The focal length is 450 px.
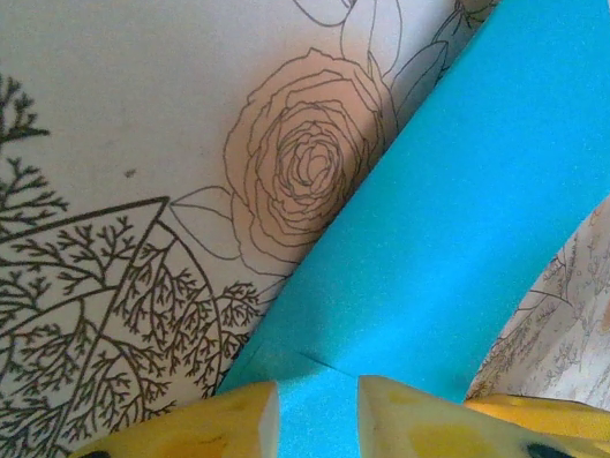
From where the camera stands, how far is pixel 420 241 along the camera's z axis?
10.4 centimetres

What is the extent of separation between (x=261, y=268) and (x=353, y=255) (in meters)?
0.021

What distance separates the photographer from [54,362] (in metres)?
0.063

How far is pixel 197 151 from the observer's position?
6.7 centimetres

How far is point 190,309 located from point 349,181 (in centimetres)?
3.9

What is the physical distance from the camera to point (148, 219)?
0.214 feet

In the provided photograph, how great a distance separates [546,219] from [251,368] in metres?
0.110

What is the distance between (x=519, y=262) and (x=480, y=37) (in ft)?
0.250

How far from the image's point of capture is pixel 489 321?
0.142 meters

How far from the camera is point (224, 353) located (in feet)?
0.269

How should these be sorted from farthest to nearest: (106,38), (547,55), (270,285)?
(547,55) > (270,285) > (106,38)

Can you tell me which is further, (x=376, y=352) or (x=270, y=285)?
(x=376, y=352)

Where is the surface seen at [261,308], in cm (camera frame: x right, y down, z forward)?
(-0.8, 1.5, 8.4)

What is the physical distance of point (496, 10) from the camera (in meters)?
0.096

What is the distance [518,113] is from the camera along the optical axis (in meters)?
0.110

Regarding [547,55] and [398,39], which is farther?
[547,55]

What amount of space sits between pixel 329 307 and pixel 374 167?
3.0 centimetres

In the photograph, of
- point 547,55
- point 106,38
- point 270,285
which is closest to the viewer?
point 106,38

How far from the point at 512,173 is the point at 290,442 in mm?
88

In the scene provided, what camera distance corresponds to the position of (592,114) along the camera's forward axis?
13.2cm

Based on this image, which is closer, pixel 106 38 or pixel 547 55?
pixel 106 38

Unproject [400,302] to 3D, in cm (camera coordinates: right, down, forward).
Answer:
(2.3, 1.8, 10.7)

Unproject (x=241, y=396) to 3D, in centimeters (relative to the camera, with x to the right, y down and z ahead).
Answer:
(-1.2, 3.1, 8.1)
